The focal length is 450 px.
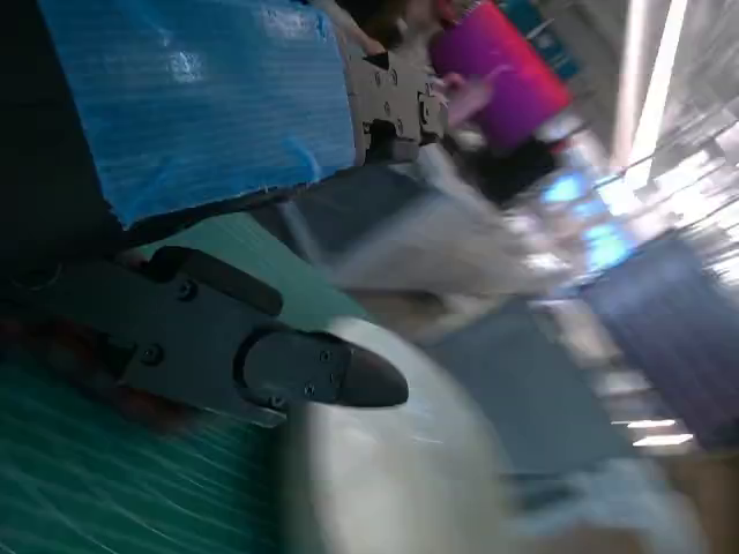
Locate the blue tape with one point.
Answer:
(196, 92)

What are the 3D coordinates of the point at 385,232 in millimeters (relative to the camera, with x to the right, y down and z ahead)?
(81, -224, 2146)

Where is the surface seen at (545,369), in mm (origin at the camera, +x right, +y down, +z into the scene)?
(463, 235, 1176)

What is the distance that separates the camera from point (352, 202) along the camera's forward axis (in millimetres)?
2288

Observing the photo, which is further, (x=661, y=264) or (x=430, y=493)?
(x=661, y=264)

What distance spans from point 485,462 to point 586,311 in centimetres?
117.0

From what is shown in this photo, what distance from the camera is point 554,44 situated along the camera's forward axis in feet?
13.97

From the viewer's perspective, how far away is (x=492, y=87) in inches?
74.57

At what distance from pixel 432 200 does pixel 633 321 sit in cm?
97.9

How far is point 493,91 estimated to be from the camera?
6.235ft

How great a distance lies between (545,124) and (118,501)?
205.1cm

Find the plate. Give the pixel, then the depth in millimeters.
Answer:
(381, 473), 377 millimeters

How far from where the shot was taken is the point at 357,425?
1.277 ft

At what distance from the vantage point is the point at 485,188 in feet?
7.09

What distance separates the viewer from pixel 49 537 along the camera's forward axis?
0.571 ft

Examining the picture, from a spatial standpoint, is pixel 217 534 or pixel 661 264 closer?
pixel 217 534

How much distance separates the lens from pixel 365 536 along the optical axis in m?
0.32

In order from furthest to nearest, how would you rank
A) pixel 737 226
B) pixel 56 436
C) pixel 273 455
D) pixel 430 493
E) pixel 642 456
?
1. pixel 737 226
2. pixel 642 456
3. pixel 430 493
4. pixel 273 455
5. pixel 56 436

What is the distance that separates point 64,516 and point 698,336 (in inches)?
62.29
